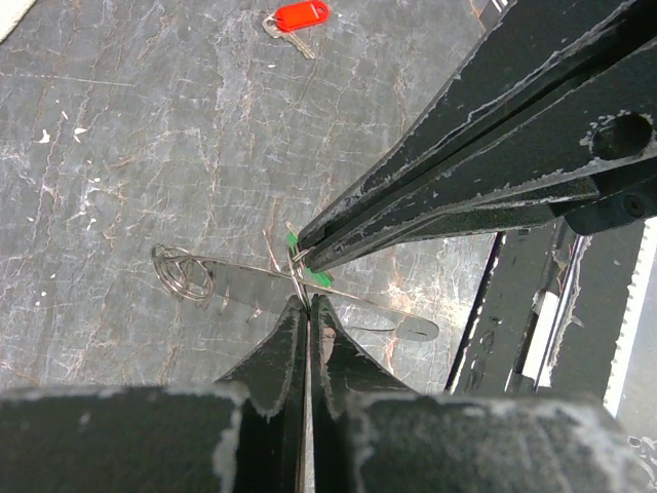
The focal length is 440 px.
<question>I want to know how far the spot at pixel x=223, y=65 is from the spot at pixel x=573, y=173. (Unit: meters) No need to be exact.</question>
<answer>~0.33 m</answer>
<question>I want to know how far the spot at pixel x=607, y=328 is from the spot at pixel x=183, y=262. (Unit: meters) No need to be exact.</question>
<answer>~0.33 m</answer>
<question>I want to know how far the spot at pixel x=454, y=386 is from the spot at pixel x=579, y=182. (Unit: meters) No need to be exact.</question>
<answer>~0.25 m</answer>
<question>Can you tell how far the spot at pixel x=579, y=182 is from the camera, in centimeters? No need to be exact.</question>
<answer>~12 cm</answer>
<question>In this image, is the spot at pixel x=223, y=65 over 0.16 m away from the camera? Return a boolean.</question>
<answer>true</answer>
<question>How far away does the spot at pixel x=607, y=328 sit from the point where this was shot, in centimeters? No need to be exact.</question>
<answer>~36 cm</answer>
